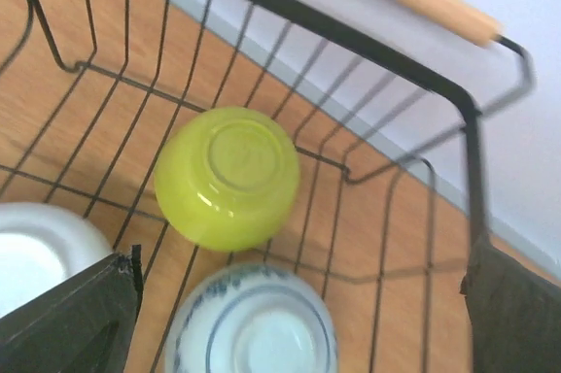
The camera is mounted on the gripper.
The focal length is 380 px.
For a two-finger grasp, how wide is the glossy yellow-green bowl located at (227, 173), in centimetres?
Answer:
I'd put it at 10.4 centimetres.
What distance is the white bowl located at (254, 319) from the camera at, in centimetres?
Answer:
22.2 centimetres or so.
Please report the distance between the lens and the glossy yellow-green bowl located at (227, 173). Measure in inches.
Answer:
I'd estimate 10.2 inches.
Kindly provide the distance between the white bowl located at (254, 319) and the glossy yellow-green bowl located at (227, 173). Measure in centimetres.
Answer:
Around 9.2 centimetres.
